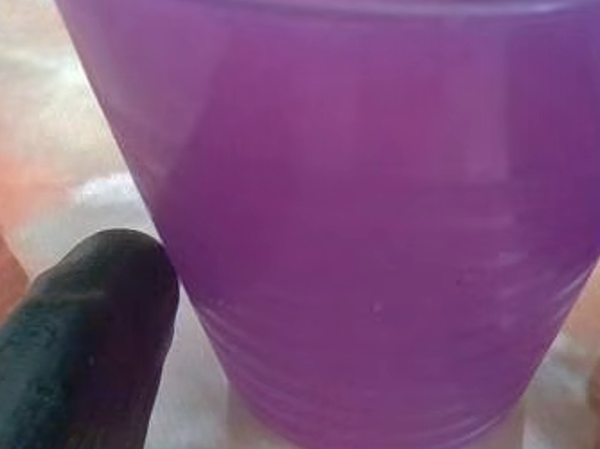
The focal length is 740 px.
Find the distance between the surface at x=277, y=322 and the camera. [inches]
3.2 inches
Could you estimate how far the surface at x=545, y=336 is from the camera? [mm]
94 millimeters
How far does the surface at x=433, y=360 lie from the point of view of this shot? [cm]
8.3 centimeters
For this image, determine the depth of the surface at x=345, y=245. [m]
0.066 meters
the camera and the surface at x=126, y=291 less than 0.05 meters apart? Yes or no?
no
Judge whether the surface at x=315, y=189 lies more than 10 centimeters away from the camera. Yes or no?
no
